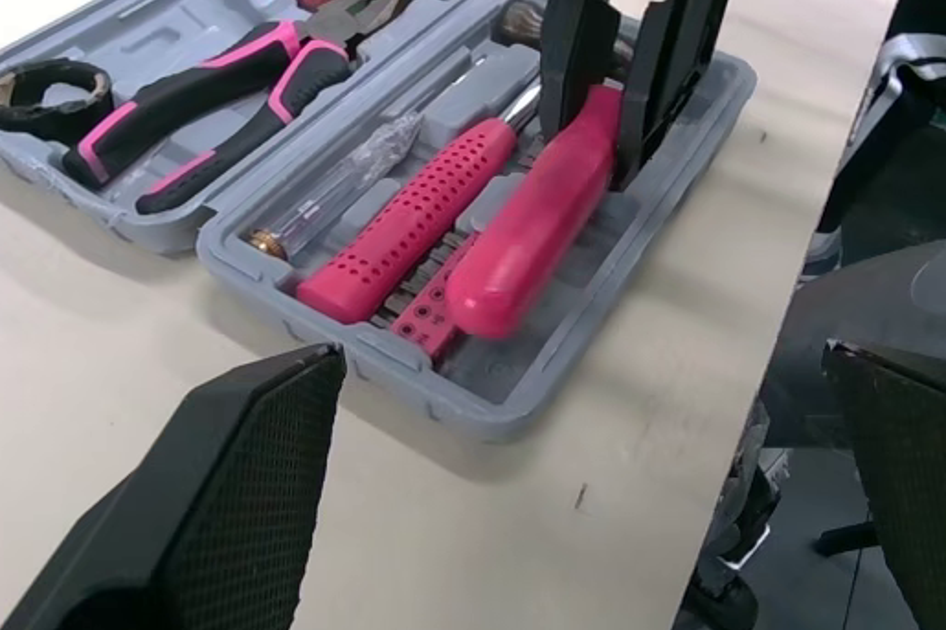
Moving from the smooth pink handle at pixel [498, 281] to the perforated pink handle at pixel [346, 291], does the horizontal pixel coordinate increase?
no
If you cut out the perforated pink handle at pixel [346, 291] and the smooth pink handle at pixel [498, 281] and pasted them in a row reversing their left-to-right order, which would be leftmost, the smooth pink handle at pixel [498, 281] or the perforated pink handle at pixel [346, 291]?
the smooth pink handle
